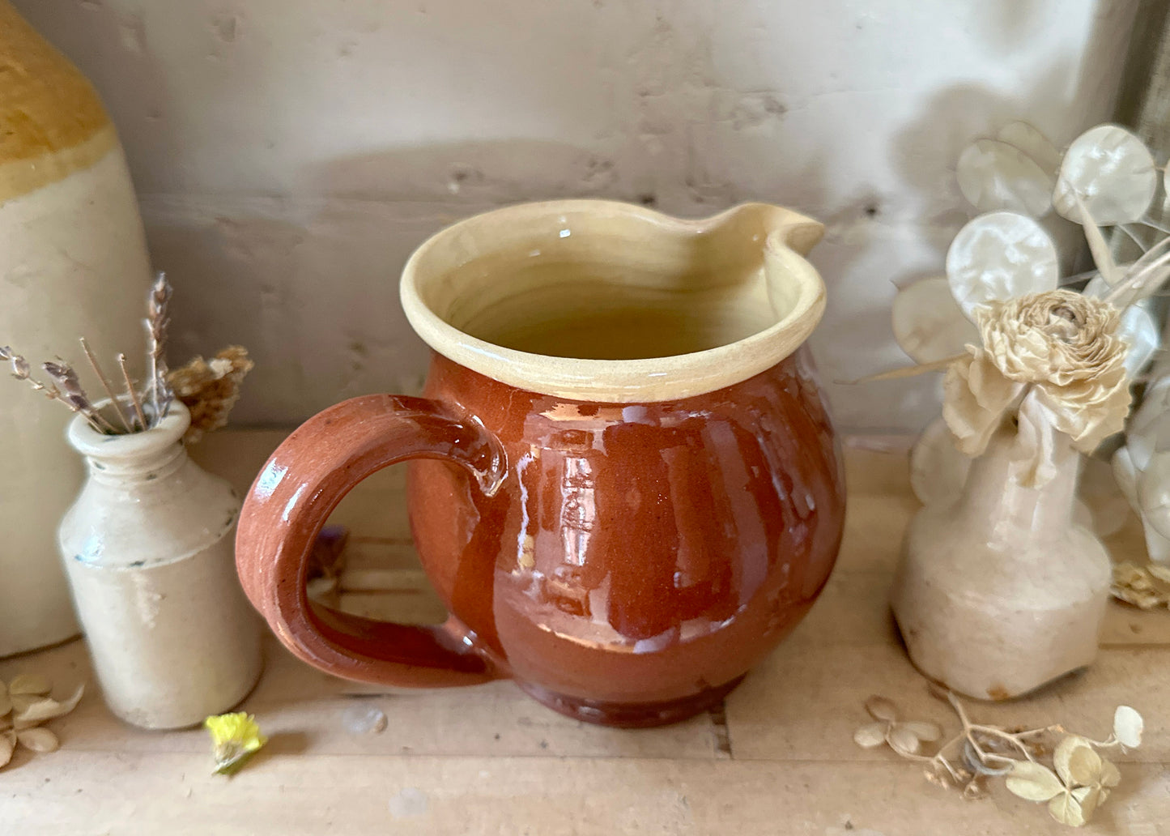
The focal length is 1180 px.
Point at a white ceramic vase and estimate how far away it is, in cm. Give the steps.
Pixel: (158, 578)
Edges: (128, 436), (189, 723)
Span in pixels = sqrt((189 - 128)^2 + (723 - 436)^2) = 293 px
True span: about 9.4 cm
Depth = focal length * true span / span in pixels = 1180 * 9.4 / 293 = 37.9 cm
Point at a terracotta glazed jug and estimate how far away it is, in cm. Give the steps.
Pixel: (583, 462)
Edges: (292, 650), (822, 304)
Span in pixels = sqrt((822 - 292)^2 + (650 - 304)^2) = 633 px
True span: about 18.6 cm
Depth = focal length * true span / span in pixels = 1180 * 18.6 / 633 = 34.7 cm
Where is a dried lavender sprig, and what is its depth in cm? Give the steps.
Pixel: (158, 346)
Edges: (157, 424), (158, 274)
Span in pixels = sqrt((158 - 157)^2 + (424 - 274)^2) = 150 px
True span: about 4.6 cm
Depth = focal length * true span / span in pixels = 1180 * 4.6 / 150 = 36.2 cm
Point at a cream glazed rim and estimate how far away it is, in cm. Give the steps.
Pixel: (628, 371)
Edges: (407, 315), (822, 301)
Span in pixels = sqrt((822 - 407)^2 + (315 - 301)^2) = 415 px
True span: about 11.8 cm
Depth = focal length * true span / span in pixels = 1180 * 11.8 / 415 = 33.6 cm
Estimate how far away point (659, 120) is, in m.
0.461
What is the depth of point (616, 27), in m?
0.442
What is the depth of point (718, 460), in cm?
33.4
